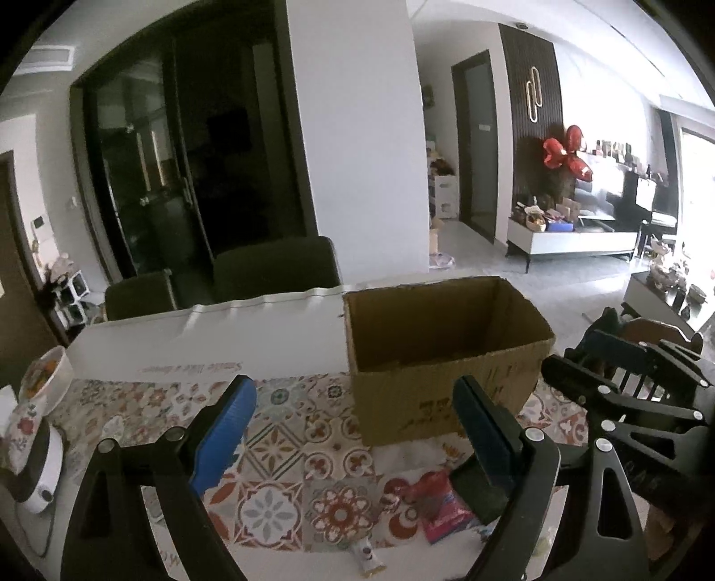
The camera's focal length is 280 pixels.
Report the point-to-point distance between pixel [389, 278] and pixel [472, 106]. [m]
3.03 metres
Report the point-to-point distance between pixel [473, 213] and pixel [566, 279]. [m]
1.53 metres
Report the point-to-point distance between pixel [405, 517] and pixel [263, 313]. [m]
0.52 metres
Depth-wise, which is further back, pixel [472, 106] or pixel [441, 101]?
pixel [441, 101]
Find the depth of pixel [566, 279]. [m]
1.91 metres
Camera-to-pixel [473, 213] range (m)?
3.07 metres
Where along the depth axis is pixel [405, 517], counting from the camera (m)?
0.24 metres
